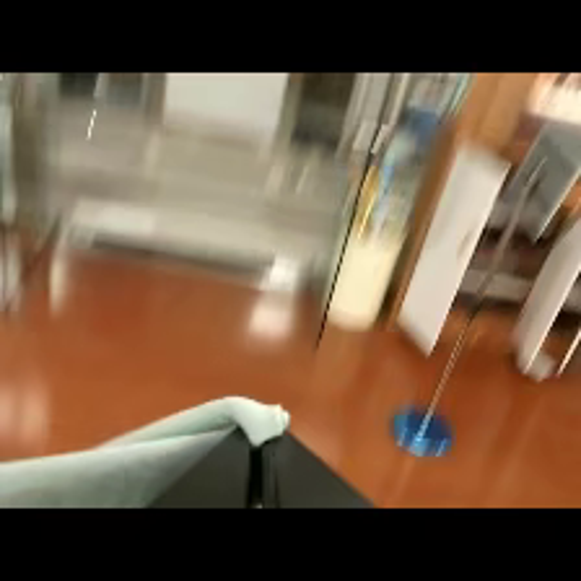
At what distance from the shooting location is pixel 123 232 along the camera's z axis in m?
1.437

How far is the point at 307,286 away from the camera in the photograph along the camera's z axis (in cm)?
140.3
